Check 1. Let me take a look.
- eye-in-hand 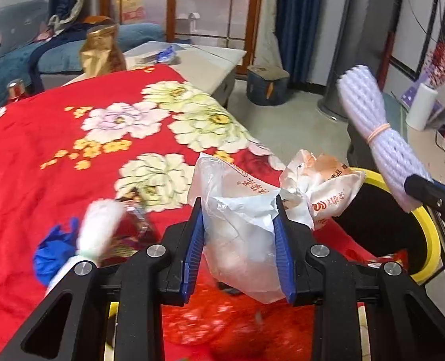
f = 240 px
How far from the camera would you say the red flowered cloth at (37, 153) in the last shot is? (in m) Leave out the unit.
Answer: 0.319
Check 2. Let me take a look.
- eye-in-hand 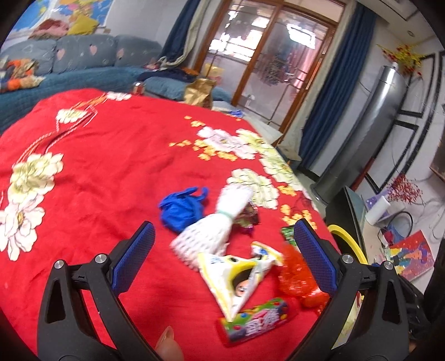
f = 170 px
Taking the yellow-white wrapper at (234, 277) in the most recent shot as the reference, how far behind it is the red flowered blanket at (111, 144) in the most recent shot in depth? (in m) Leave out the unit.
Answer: 0.120
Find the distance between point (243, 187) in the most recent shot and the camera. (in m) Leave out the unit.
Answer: 0.245
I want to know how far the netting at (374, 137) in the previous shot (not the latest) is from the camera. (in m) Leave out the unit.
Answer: 0.183
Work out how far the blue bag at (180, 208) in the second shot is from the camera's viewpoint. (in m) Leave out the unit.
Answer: 0.203
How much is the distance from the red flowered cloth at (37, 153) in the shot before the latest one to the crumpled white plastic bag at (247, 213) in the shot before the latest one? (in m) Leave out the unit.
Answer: 0.388
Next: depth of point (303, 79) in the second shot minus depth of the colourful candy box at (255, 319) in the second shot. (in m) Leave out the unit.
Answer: 1.741
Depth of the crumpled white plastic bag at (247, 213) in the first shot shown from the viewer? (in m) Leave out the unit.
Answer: 0.104
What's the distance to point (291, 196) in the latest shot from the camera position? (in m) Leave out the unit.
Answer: 0.356
